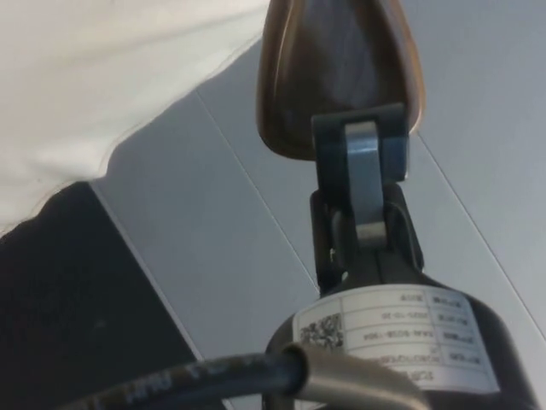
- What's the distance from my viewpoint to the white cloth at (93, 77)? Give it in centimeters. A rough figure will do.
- 46 cm, roughly.
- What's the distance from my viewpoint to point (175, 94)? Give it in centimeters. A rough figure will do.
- 63 cm, roughly.
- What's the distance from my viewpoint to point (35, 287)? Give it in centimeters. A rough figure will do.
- 94 cm, roughly.
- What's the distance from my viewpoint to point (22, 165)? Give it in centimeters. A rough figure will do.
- 54 cm, roughly.
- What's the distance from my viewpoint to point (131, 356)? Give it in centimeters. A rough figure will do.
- 98 cm, roughly.
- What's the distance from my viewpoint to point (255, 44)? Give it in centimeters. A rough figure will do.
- 67 cm, roughly.
